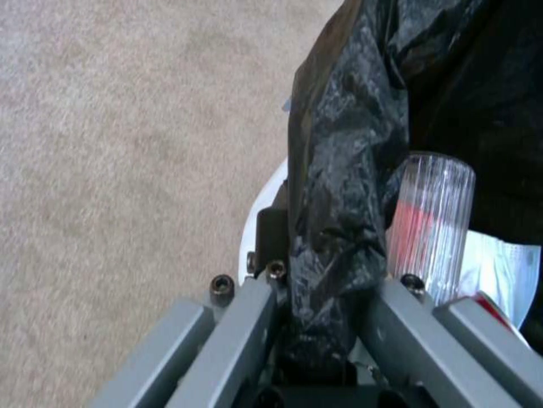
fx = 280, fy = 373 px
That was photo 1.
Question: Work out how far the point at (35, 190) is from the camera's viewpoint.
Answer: It's about 36.0 cm away.

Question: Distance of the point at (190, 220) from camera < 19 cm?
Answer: No.

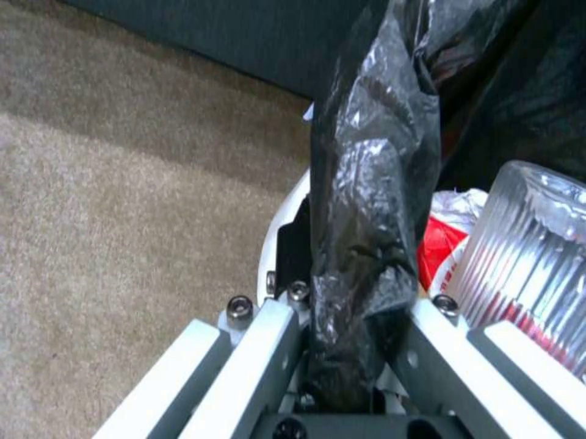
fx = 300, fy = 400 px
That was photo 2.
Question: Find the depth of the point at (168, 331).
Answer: The point at (168, 331) sits about 36.1 cm away.

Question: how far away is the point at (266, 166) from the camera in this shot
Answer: About 46.9 cm from the camera.

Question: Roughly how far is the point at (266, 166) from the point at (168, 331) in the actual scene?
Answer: Approximately 22.5 cm.

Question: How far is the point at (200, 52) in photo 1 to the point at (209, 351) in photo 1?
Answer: I'd say 54.3 cm.

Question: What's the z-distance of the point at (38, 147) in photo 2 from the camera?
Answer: Depth: 36.5 cm.

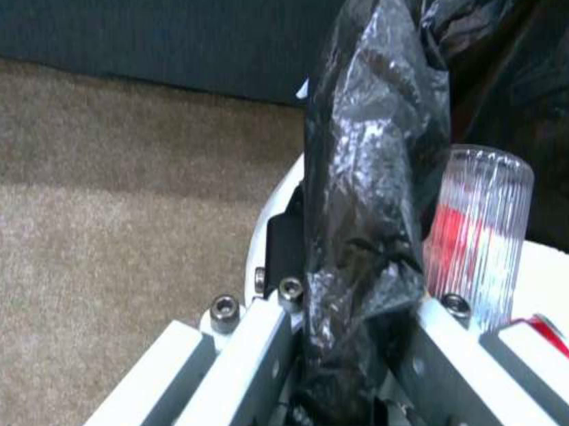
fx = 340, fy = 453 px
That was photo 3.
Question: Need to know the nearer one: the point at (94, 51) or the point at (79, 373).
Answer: The point at (94, 51) is closer.

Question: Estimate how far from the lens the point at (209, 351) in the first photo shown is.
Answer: Estimated at 7.7 cm.

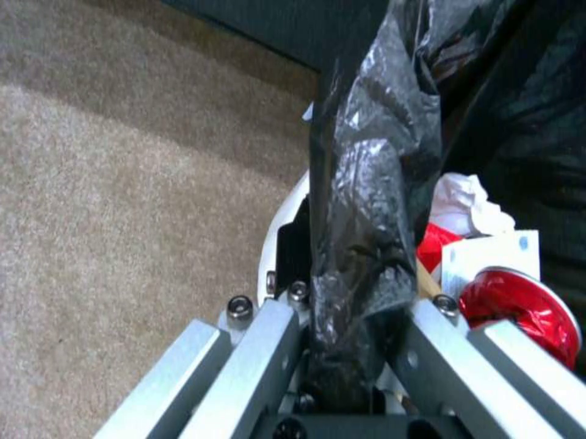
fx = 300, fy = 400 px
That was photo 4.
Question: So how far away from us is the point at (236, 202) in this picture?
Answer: I'd estimate 40.6 cm.

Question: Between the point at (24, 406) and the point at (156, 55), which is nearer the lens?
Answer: the point at (24, 406)

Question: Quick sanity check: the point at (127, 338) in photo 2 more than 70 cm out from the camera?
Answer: No.

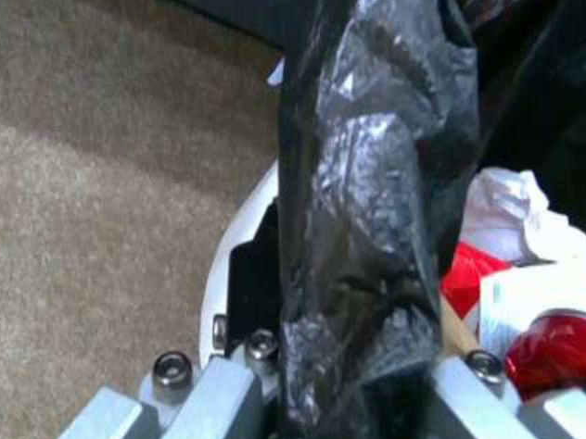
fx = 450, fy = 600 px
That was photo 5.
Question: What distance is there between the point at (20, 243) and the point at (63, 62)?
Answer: 14.0 cm

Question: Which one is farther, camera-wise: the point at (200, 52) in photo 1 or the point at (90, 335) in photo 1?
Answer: The point at (200, 52) in photo 1 is the farther one.

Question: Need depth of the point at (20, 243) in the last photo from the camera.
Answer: 35.0 cm from the camera.

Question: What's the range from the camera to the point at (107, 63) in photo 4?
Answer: About 39.3 cm from the camera.

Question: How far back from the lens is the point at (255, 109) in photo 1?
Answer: Estimated at 54.9 cm.

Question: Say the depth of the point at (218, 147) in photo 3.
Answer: About 50.2 cm from the camera.

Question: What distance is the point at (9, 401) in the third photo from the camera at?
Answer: That's 33.4 cm.

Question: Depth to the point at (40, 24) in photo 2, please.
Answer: About 40.6 cm.

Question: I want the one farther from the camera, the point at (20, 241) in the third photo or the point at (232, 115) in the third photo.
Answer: The point at (232, 115) in the third photo is farther.

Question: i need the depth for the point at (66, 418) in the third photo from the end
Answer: The camera is 34.3 cm from the point at (66, 418) in the third photo from the end.

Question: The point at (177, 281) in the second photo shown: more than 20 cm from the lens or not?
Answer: Yes.

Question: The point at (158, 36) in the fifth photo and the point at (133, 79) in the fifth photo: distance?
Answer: The distance is about 5.0 cm.

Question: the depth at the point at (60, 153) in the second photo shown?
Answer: Roughly 37.2 cm.

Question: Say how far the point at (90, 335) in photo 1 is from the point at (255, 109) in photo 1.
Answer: I'd say 38.8 cm.

